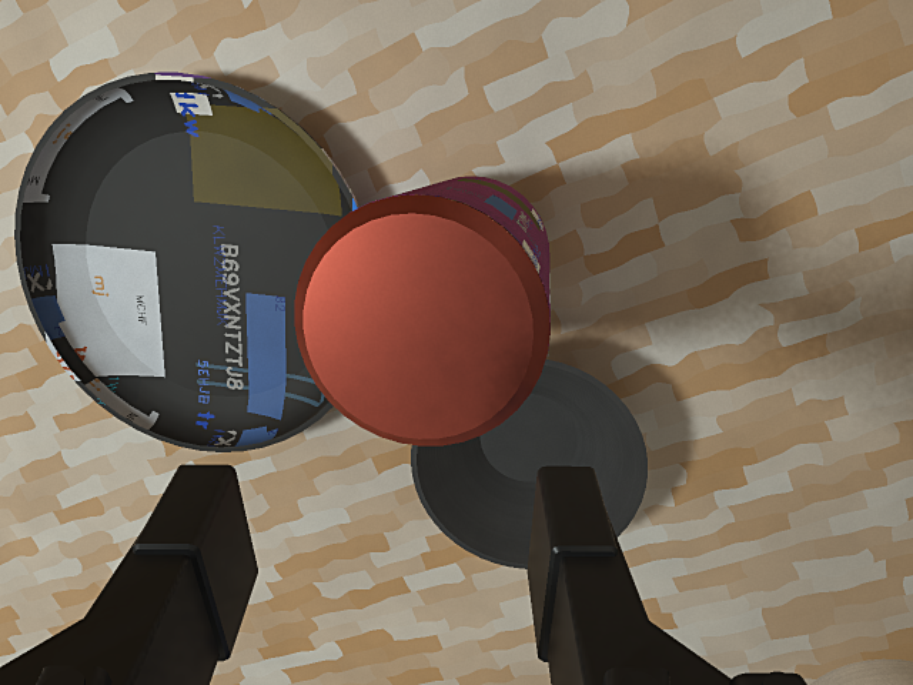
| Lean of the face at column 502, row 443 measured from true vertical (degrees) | 90° |
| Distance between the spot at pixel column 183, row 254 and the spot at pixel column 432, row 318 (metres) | 0.182m |
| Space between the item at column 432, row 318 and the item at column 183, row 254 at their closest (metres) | 0.006m |
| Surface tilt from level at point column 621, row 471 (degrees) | 50° |
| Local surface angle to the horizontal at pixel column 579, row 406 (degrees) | 49° |
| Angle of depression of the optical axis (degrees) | 71° |
